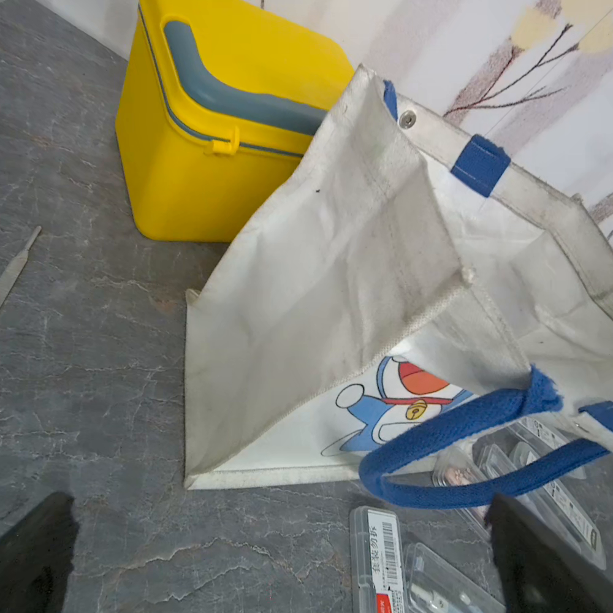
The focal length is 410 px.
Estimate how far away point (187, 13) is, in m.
0.300
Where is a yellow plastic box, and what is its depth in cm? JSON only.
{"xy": [236, 81], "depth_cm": 28.6}
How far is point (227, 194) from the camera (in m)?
0.337
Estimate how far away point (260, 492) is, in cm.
30.8
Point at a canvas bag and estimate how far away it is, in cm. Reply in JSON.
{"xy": [420, 303], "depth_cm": 15.7}
